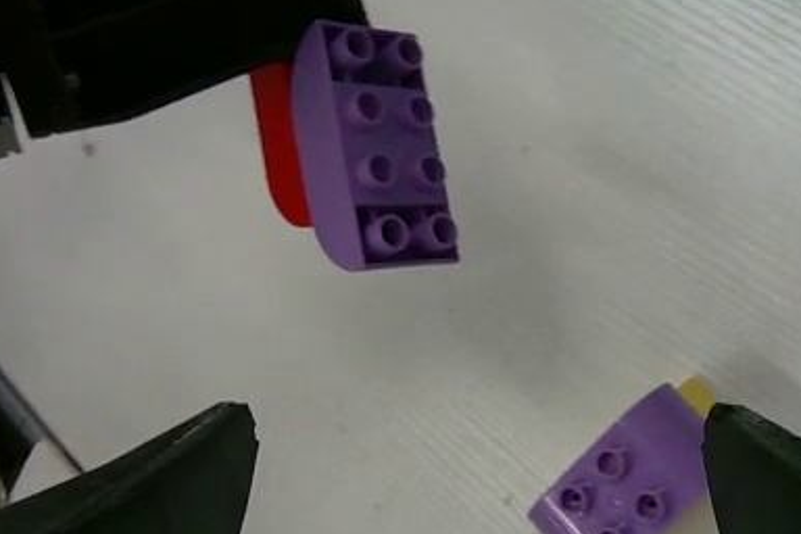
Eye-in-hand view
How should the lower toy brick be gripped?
Firmly, by its opposite sides.
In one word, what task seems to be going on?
Grasping
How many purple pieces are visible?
There are two purple pieces.
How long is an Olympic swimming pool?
An Olympic swimming pool is 50 metres long.
Which direction and how far sideways to align the fingertips with the purple-and-yellow lego @ (x=626, y=507)? Give it in inches.
1.7 in right.
